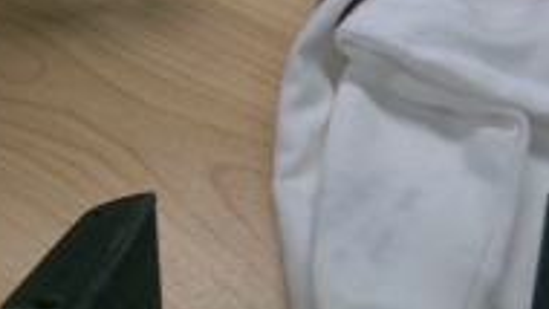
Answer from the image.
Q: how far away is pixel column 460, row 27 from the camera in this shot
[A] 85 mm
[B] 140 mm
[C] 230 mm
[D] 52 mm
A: B
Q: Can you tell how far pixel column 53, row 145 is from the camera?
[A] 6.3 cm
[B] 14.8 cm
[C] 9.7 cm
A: B
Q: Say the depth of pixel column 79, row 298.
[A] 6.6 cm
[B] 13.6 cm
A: A
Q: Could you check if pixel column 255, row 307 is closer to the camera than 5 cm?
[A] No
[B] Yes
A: A
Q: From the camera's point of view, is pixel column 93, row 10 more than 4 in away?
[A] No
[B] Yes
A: B
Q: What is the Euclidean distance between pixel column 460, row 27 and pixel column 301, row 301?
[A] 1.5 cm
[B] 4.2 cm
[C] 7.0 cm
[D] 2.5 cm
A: C
